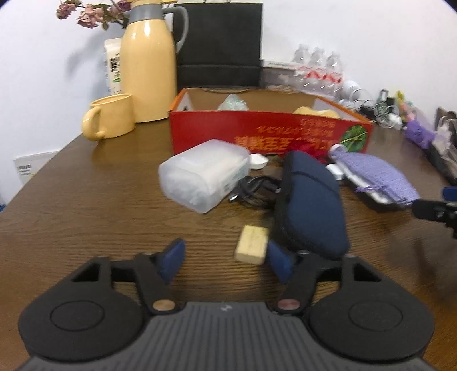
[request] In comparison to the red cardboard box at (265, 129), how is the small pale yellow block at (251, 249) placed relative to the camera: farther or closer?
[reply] Closer.
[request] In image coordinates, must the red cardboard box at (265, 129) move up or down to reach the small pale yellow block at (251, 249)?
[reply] Down.
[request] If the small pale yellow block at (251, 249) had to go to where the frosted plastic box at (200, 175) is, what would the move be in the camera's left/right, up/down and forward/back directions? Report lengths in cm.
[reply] 4.2 centimetres to the left, 5.8 centimetres up, 3.3 centimetres forward.
